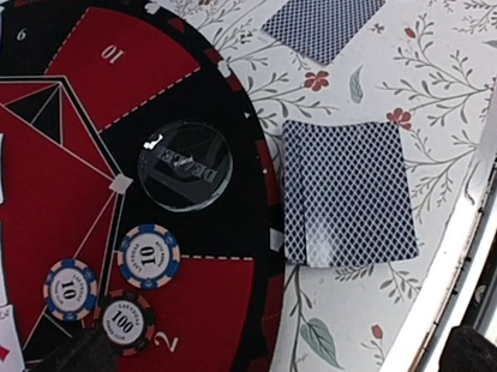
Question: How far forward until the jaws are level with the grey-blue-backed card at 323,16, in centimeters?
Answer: Approx. 26 centimeters

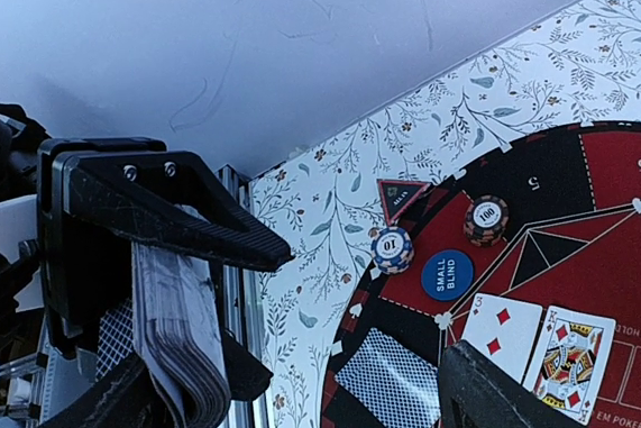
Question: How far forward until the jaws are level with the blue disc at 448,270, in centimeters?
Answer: Approx. 19 centimeters

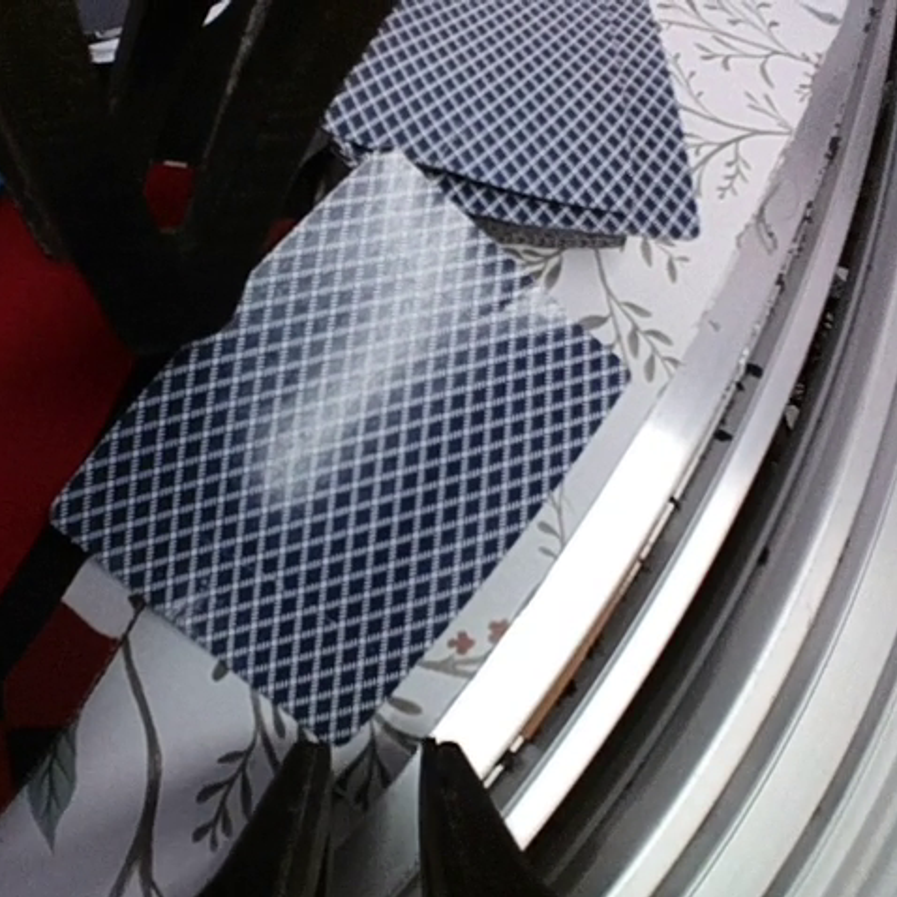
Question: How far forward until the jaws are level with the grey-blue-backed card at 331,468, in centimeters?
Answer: Approx. 3 centimeters

